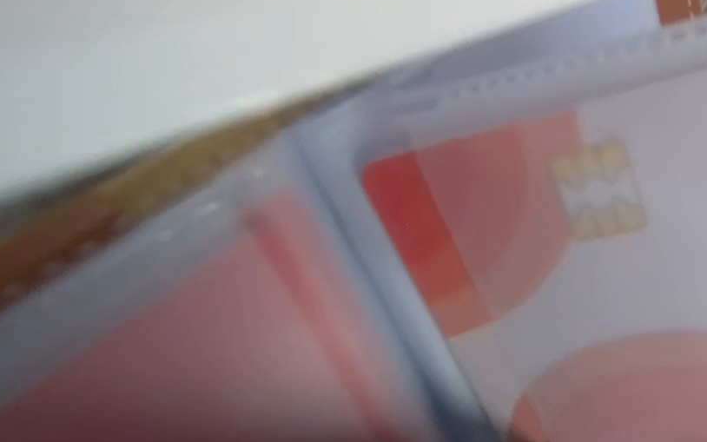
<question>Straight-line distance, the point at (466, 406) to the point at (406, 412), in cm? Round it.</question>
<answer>about 1 cm</answer>
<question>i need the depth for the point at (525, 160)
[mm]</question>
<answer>about 60 mm</answer>
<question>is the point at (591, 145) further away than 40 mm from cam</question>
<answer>yes</answer>
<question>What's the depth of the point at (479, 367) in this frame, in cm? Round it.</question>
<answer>about 8 cm</answer>
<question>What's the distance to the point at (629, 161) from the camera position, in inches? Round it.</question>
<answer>about 2 in</answer>
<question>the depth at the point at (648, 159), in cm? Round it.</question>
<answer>about 5 cm</answer>
